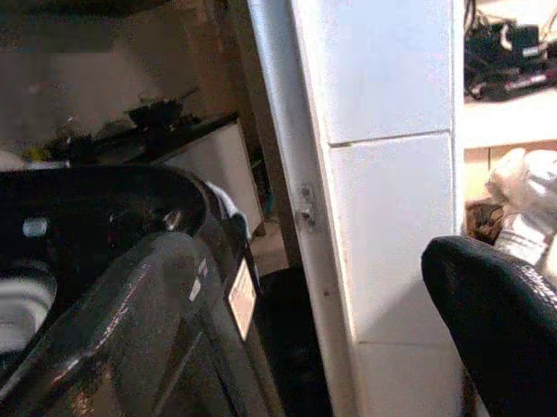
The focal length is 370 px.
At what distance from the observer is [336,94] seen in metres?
0.337

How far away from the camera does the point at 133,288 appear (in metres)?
0.068

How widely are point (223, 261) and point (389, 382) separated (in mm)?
325

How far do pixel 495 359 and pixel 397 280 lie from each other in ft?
1.140

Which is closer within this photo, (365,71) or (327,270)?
(365,71)

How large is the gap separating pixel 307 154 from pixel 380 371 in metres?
0.304

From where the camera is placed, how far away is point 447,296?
0.293ft

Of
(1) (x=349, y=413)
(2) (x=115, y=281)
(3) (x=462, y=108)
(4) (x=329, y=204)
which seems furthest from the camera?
(1) (x=349, y=413)

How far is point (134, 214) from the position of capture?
1.012ft

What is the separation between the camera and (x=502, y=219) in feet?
1.189

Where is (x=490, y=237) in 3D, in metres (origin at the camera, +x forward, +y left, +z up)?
(0.409, -0.245, -0.034)

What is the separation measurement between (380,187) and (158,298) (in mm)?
316

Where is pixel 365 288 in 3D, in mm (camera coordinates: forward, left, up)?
(417, -102, -94)

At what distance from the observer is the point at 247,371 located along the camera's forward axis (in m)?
0.300

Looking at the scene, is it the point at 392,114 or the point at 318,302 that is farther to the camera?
the point at 318,302

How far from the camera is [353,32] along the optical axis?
31.3cm

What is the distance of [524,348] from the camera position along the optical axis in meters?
0.062

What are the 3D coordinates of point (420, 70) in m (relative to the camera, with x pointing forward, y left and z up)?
(0.311, -0.124, 0.120)

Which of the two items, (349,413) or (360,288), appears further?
(349,413)

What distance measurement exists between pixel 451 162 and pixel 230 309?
0.241 metres

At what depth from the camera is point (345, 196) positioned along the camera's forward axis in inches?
14.85

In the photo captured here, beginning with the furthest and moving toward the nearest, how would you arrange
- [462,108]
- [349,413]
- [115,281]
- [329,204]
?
[349,413] > [329,204] > [462,108] > [115,281]

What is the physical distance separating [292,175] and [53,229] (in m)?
0.237
